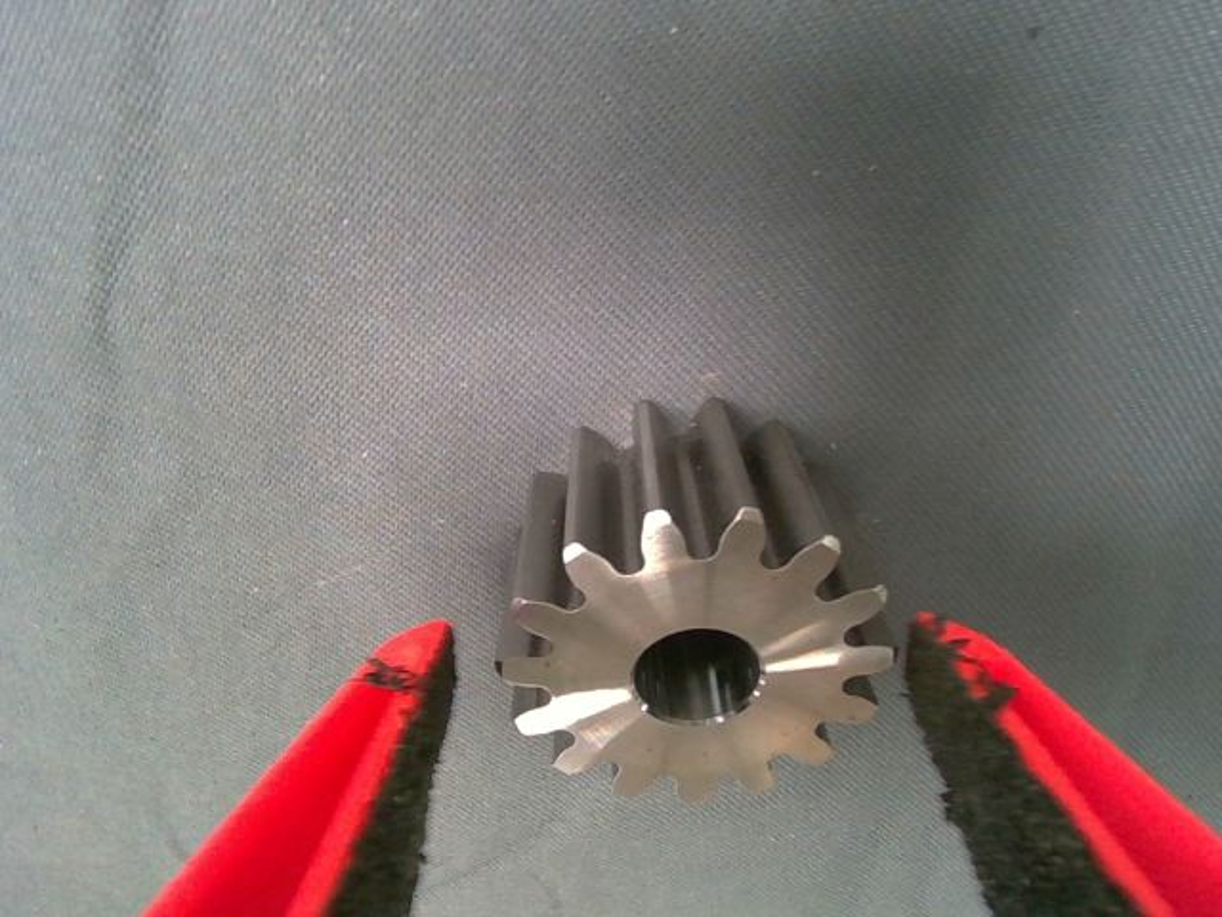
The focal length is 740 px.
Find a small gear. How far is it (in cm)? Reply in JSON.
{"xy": [694, 669], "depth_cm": 9.2}
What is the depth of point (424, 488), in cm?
10.7
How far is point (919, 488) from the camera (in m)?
0.11
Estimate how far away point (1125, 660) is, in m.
0.13
